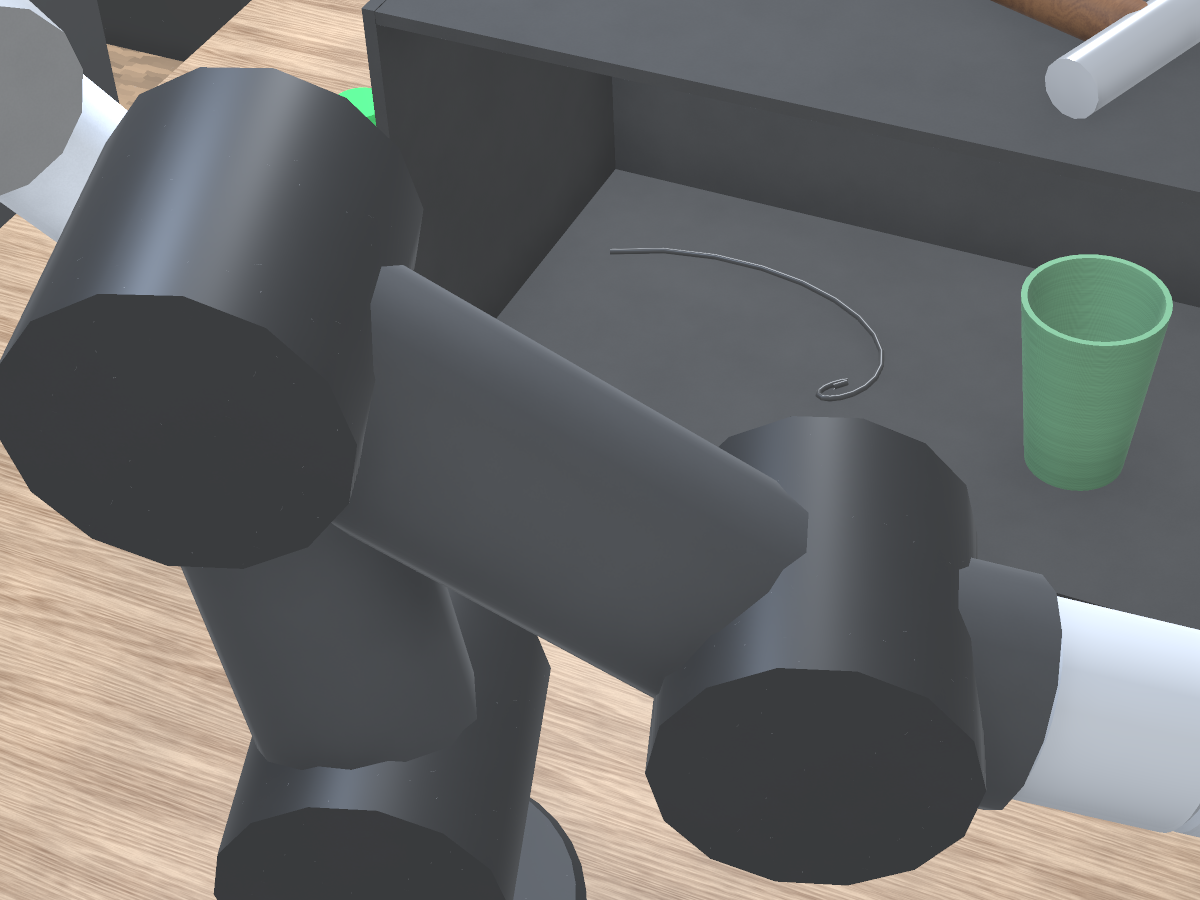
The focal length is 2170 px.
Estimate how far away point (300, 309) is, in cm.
62.1
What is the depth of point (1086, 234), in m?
1.185
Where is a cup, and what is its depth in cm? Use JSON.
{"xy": [1084, 376], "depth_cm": 101.9}
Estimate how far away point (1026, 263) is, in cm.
121.4
